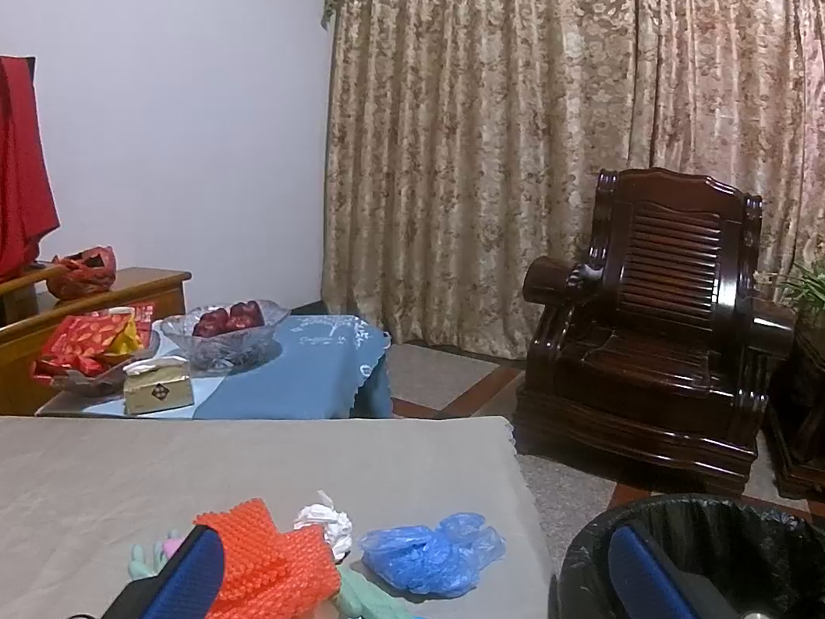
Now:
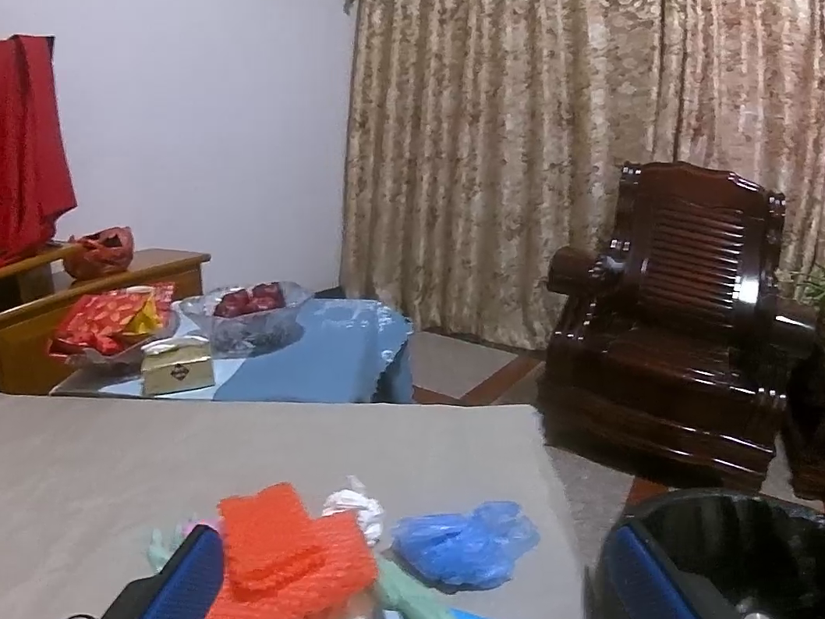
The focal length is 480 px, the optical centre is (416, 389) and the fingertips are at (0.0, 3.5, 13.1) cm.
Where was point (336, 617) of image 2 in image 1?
out of view
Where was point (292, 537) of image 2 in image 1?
[260, 550]
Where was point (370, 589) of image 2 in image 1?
[333, 599]
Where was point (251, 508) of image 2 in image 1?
[224, 523]
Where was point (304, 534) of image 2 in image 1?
[271, 547]
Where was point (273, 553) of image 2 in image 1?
[242, 566]
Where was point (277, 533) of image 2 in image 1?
[246, 547]
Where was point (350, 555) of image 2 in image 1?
[314, 567]
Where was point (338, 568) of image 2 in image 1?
[303, 580]
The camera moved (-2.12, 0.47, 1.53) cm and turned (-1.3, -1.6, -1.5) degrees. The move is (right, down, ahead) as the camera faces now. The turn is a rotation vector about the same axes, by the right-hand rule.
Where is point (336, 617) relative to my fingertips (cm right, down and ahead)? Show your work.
Match in image 1: out of view, so can't triangulate
Depth ≈ 27.9 cm
Right of the camera ≈ -5.1 cm
Down from the camera ≈ 14.6 cm
Offset = (right, down, depth) - fingertips = (-5.1, 14.6, 27.9) - (0.0, 3.5, 13.1) = (-5.1, 11.1, 14.8) cm
Between the fingers? no
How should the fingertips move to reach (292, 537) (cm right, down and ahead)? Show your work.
Match in image 1: (260, 550)
Lens distortion: too large to triangulate
Depth ≈ 30.1 cm
Right of the camera ≈ -8.2 cm
Down from the camera ≈ 9.9 cm
Offset = (right, down, depth) - fingertips = (-8.2, 9.9, 30.1) - (0.0, 3.5, 13.1) = (-8.2, 6.4, 17.0) cm
Between the fingers? no
